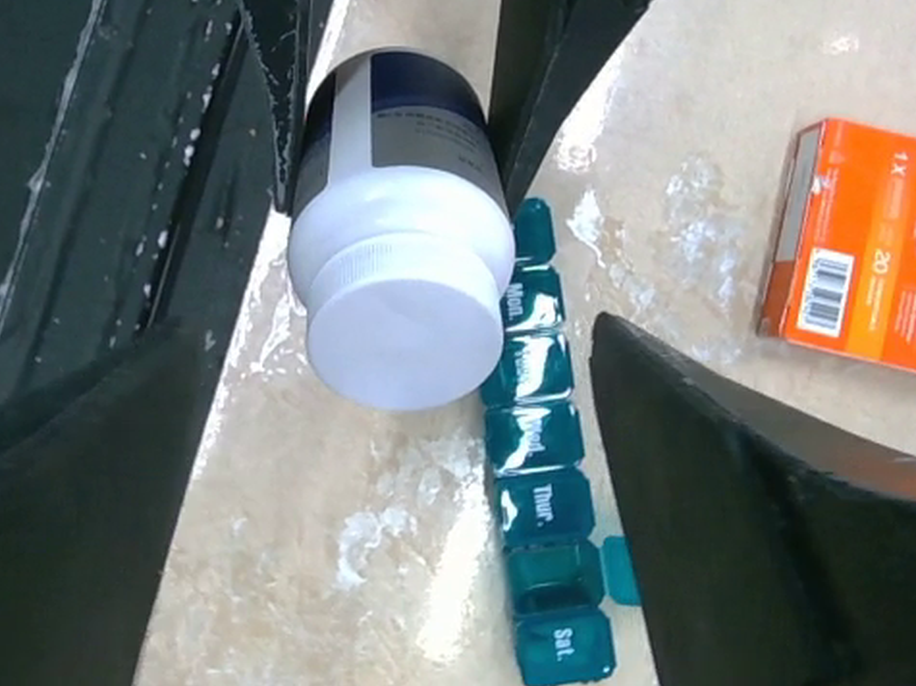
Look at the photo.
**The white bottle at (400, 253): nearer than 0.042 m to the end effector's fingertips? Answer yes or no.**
yes

